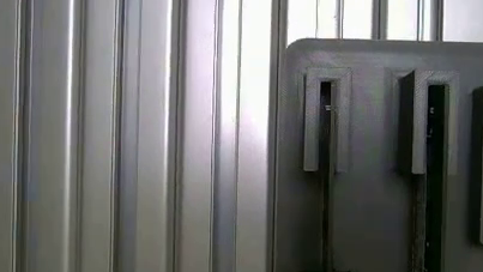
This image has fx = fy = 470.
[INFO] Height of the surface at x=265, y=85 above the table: 0.0 centimetres
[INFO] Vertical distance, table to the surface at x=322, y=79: 2.5 centimetres
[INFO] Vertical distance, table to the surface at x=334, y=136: 3.1 centimetres
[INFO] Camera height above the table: 18.8 centimetres
